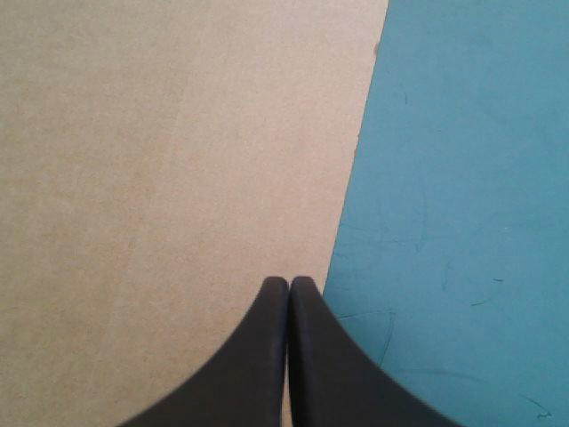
**Checking: how far is the spot at (326, 276) from my camera right now? Tell me briefly.**
Maybe 0.223m.

**The spot at (458, 280) vs the spot at (87, 29), which is nearer the lens? Tell me briefly.**
Should be the spot at (458, 280).

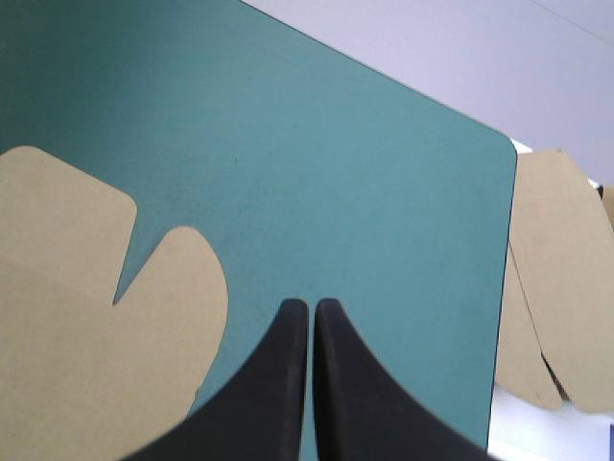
**Checking: how far is the spot at (221, 56) from my camera right now? Tell me briefly.**
Maybe 0.554m.

**The spot at (246, 227) vs the spot at (134, 321), which is nearer the lens? Tell me briefly.**
Should be the spot at (134, 321).

